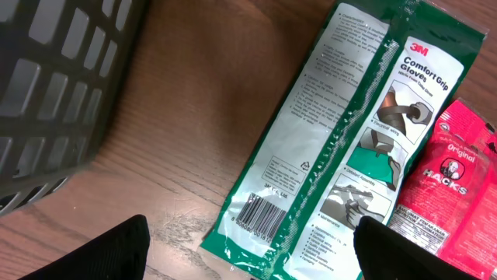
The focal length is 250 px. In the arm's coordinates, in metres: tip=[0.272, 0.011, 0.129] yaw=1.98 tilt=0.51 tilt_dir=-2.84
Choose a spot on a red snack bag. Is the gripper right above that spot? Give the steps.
Red snack bag: at (444, 218)
Going straight down, the gripper lands at: (239, 184)
Gap right in the picture ≈ 0.172 m
Gap up in the picture ≈ -0.023 m
Picture right, in the arm's axes = (cos(yaw), sin(yaw)) = (cos(1.98), sin(1.98)) = (-0.398, 0.917)
Picture up, in the arm's axes = (-sin(yaw), cos(yaw)) = (-0.917, -0.398)
Move = gap right × picture right + gap up × picture up = 0.172 × (-0.398, 0.917) + (-0.023) × (-0.917, -0.398) = (-0.047, 0.167) m
Goal = tip + move = (0.272, 0.011) + (-0.047, 0.167) = (0.225, 0.178) m
Distance to move = √((-0.047)² + 0.167²) = 0.173 m
Lined up (within 0.02 m)? 0.173 ≥ 0.02, so no
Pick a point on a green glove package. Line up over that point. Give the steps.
Green glove package: at (392, 54)
Going straight down, the gripper lands at: (239, 184)
Gap right in the picture ≈ 0.135 m
Gap up in the picture ≈ 0.119 m
Picture right, in the arm's axes = (cos(yaw), sin(yaw)) = (cos(1.98), sin(1.98)) = (-0.398, 0.917)
Picture up, in the arm's axes = (-sin(yaw), cos(yaw)) = (-0.917, -0.398)
Move = gap right × picture right + gap up × picture up = 0.135 × (-0.398, 0.917) + 0.119 × (-0.917, -0.398) = (-0.163, 0.076) m
Goal = tip + move = (0.272, 0.011) + (-0.163, 0.076) = (0.109, 0.087) m
Distance to move = √((-0.163)² + 0.076²) = 0.180 m
Lined up before moving (within 0.02 m)? 0.180 ≥ 0.02, so no
